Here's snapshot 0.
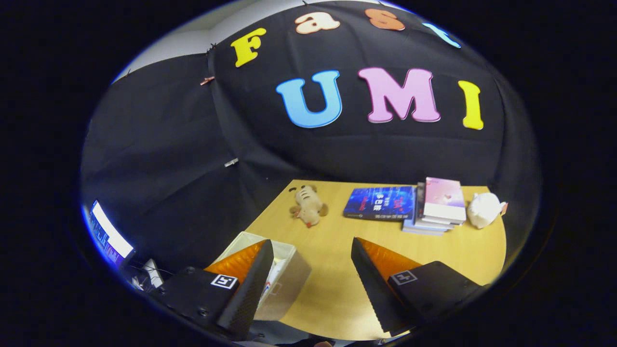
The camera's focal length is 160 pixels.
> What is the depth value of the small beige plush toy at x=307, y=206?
64.0cm from the camera.
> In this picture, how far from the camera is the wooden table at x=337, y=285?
35.2cm or so.
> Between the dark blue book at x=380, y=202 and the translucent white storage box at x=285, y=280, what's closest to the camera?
Looks like the translucent white storage box.
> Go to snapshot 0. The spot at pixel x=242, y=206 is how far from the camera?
It's 108.0cm away.
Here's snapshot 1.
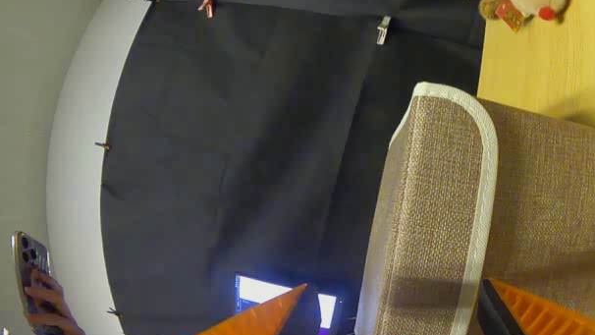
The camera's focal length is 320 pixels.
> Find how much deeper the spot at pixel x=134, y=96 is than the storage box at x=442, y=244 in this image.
About 119.4cm.
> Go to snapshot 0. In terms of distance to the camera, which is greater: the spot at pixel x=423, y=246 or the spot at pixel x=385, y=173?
The spot at pixel x=385, y=173 sits farther back.
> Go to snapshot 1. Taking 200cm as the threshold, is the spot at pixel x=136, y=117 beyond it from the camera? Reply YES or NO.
NO.
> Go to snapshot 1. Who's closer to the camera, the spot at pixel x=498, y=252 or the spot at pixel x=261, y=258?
Pretty sure it's the spot at pixel x=498, y=252.
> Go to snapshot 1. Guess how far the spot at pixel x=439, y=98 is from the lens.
Roughly 15.0cm.
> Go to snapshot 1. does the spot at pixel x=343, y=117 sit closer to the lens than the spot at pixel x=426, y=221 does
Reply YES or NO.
NO.
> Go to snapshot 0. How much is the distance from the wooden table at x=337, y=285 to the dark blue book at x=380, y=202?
It comes to 37.7cm.
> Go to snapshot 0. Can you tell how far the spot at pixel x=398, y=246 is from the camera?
Close to 41.5cm.
